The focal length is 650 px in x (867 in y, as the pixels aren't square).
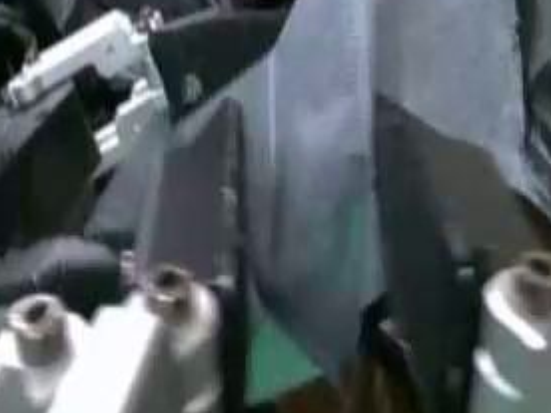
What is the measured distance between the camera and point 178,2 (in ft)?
2.587

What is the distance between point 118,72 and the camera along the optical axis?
0.242 m

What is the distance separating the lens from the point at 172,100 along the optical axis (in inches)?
9.81

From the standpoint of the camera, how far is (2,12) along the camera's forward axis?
780 millimetres

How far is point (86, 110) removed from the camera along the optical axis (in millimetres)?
240

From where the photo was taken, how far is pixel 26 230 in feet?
0.704
